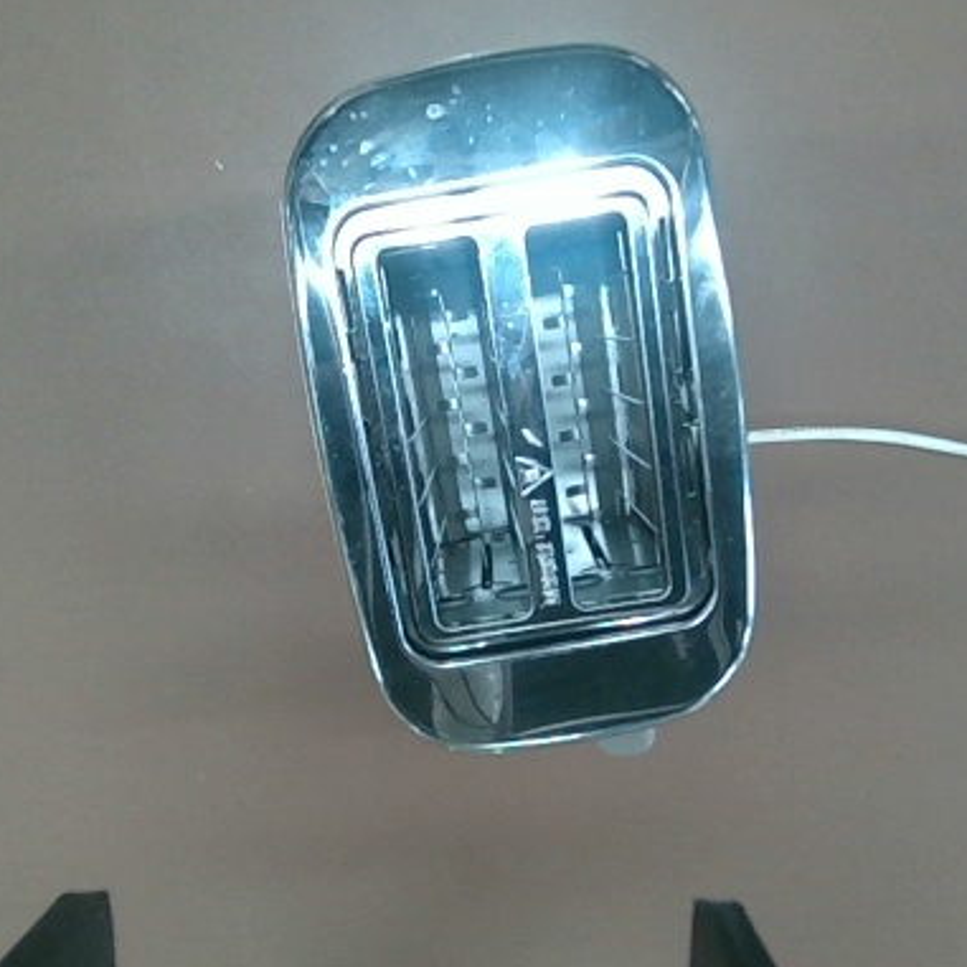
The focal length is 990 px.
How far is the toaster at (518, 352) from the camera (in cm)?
35.4
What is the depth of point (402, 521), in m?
0.363
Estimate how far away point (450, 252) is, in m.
0.341
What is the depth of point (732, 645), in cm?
37.5
